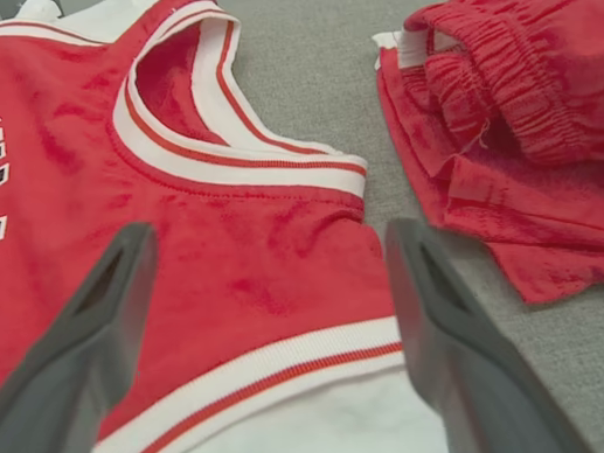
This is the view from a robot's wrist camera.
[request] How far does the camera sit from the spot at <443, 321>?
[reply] around 8.6 cm
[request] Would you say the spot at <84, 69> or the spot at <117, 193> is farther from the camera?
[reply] the spot at <84, 69>
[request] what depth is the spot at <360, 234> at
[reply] around 20.4 cm
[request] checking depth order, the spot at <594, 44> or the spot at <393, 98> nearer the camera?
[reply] the spot at <594, 44>
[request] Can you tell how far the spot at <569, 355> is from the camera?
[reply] around 17.9 cm
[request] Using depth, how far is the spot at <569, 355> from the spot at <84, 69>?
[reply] around 24.5 cm
